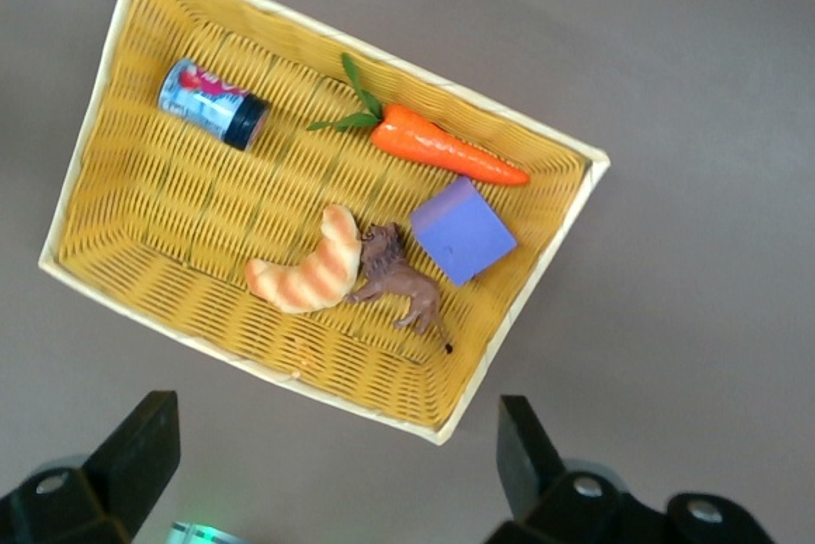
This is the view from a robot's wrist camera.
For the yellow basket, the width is 0.383 meters.
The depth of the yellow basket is 0.503 meters.
